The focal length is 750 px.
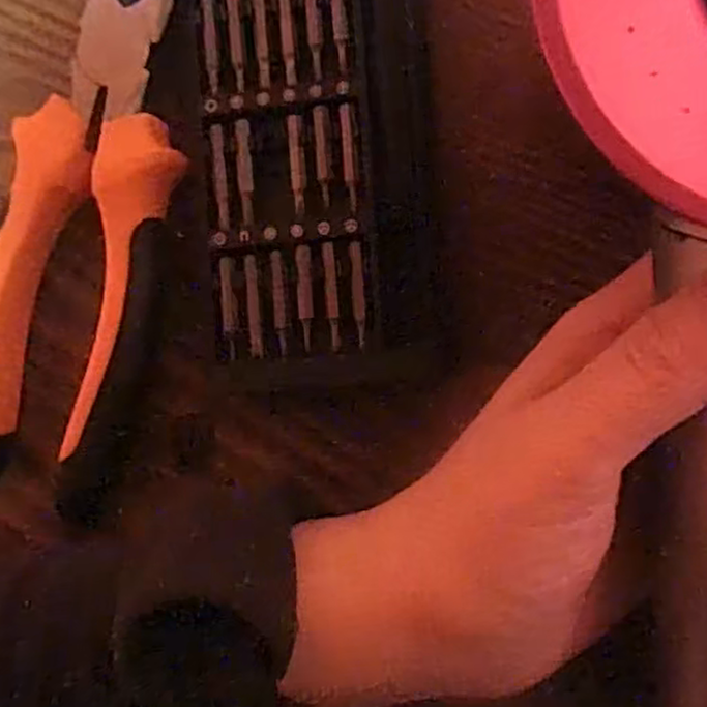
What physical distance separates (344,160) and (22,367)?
0.354ft

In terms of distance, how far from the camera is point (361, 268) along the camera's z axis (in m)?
0.187

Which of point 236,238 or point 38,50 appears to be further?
point 38,50

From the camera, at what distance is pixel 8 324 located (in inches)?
8.22

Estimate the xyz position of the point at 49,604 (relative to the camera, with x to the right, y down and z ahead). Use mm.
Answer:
(-81, 67, 209)

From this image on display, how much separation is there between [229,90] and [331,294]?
59 millimetres

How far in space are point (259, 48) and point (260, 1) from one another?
1.2cm

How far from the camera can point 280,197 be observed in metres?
0.192

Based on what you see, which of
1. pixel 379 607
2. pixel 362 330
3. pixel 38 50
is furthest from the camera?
pixel 38 50

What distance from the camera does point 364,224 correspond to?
0.612ft

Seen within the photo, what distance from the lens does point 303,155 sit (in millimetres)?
191

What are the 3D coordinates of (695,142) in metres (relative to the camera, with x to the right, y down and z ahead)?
(0.045, -0.028, 0.095)

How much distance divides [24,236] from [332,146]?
8.5 centimetres

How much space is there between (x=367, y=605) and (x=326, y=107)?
0.120 metres

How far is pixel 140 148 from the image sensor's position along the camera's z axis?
194 mm

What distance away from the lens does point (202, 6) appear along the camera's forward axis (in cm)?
19.7

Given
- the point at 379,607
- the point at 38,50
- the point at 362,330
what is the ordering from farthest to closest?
the point at 38,50, the point at 362,330, the point at 379,607

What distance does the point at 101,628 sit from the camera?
20.7 cm

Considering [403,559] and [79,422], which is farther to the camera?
[79,422]

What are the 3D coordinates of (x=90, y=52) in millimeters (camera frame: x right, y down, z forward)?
(-67, -78, 199)

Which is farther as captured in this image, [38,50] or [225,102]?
[38,50]

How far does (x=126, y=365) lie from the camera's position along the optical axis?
7.90 inches

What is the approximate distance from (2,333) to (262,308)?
72 millimetres
